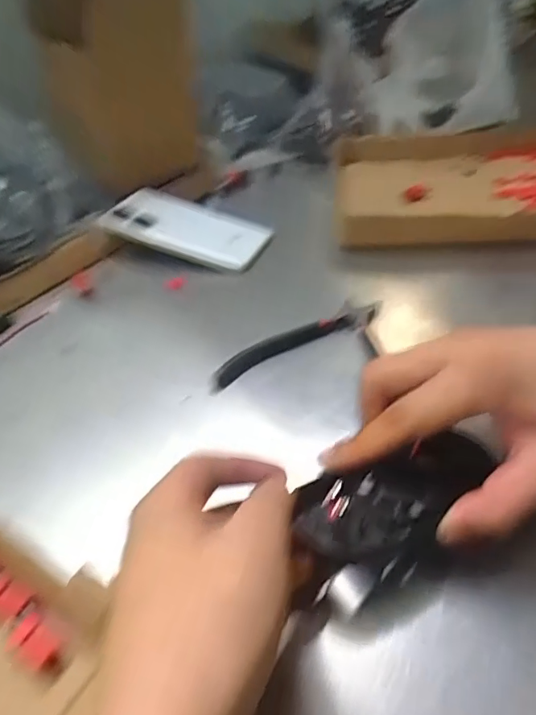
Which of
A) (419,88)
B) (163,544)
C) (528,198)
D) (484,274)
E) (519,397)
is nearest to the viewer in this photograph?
(163,544)

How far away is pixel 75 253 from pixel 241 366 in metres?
0.237

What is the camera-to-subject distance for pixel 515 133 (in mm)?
685

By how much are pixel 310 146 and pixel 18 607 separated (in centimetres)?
62.3

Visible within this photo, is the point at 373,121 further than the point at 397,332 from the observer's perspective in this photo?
Yes

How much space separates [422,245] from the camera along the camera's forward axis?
47.6 cm

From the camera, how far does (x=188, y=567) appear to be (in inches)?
6.60

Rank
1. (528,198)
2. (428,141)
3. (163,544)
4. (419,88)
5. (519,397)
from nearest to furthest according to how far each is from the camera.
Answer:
(163,544) < (519,397) < (528,198) < (428,141) < (419,88)

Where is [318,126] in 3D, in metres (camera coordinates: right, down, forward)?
(0.068, -0.312, 0.664)

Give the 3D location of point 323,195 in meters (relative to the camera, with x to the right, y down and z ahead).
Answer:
(0.077, -0.228, 0.689)

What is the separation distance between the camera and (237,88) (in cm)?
77.1

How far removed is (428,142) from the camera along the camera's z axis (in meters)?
0.623

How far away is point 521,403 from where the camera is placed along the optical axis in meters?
0.221

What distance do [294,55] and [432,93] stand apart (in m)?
0.238

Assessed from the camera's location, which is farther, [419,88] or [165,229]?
[419,88]

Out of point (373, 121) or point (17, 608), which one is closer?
point (17, 608)

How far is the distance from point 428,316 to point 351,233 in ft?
0.392

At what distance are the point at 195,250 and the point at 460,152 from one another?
38.7 centimetres

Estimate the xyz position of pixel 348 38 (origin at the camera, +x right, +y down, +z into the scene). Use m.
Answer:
(0.108, -0.429, 0.660)

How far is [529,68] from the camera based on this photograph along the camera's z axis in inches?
39.43

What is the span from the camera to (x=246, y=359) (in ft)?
1.187

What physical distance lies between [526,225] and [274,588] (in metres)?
0.426

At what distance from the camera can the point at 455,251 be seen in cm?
47.4
